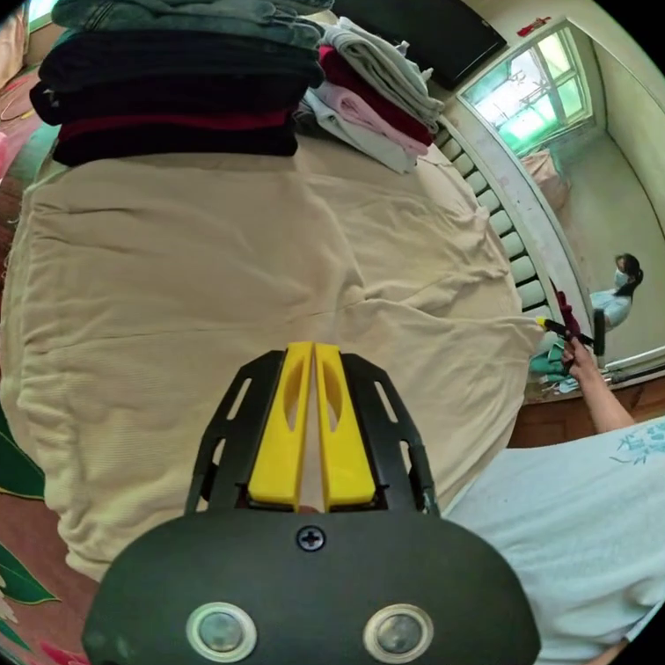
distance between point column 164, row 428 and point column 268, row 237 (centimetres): 22.3
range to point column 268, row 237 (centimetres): 26.7
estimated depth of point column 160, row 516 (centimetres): 13.2
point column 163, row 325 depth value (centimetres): 18.1
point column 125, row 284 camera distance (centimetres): 17.4
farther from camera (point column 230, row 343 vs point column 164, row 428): point column 230, row 343
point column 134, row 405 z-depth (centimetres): 15.3
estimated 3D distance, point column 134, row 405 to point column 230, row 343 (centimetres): 10.1
